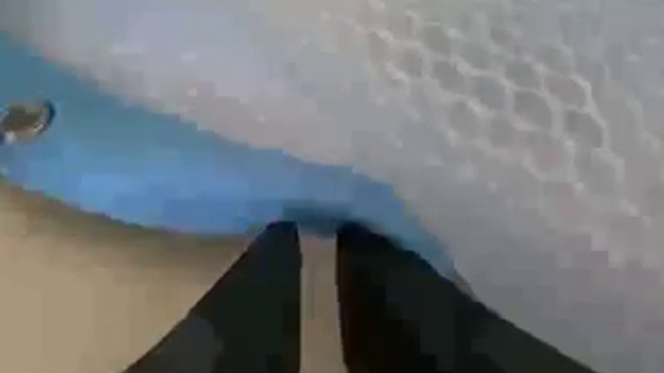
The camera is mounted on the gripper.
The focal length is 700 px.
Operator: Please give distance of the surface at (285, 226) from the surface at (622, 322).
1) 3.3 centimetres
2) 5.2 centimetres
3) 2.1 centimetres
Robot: 2)
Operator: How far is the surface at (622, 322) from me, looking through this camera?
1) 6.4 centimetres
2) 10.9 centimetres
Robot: 2)
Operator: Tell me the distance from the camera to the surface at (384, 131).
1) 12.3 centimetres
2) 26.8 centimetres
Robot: 1)
